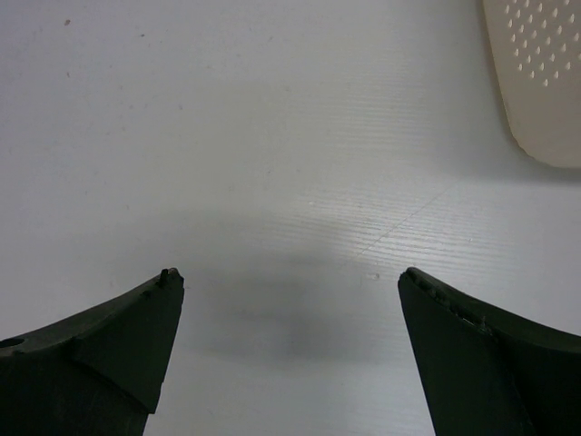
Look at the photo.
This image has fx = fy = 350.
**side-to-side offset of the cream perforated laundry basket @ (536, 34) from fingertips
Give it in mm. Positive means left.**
-155

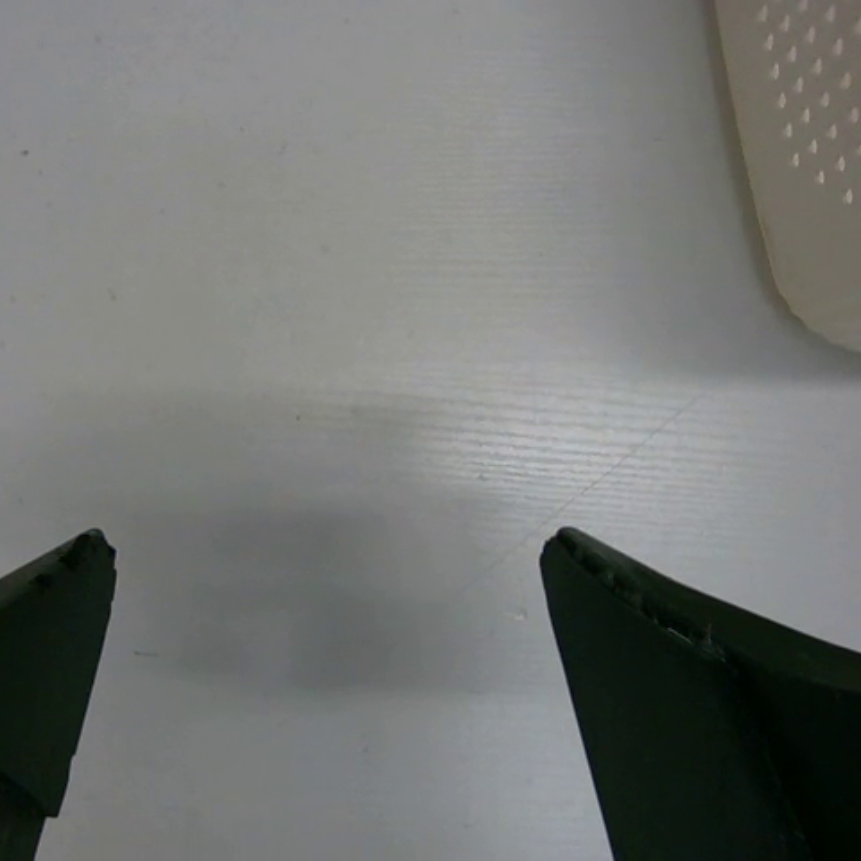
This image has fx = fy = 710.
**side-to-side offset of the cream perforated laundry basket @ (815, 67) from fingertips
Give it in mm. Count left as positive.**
-148

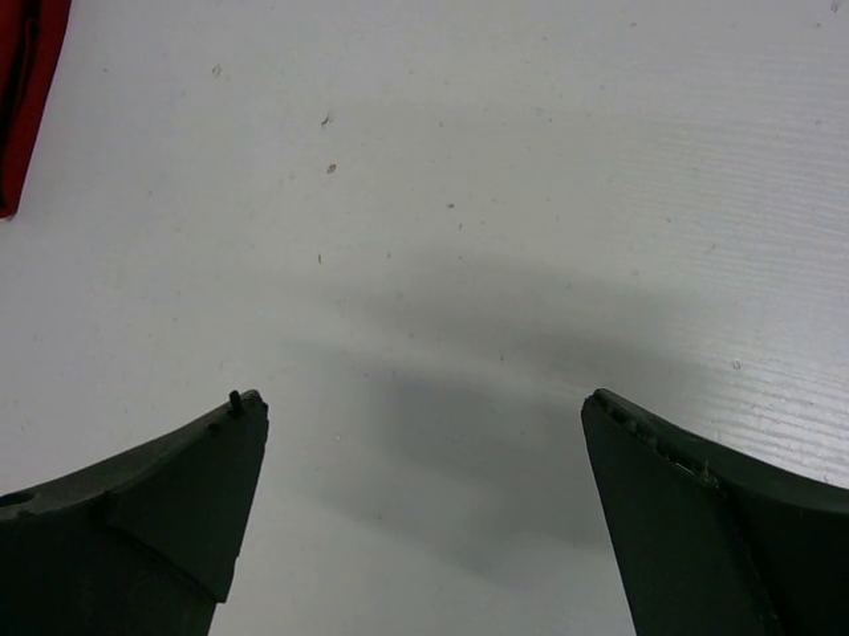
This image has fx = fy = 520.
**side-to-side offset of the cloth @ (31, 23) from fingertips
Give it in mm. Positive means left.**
261

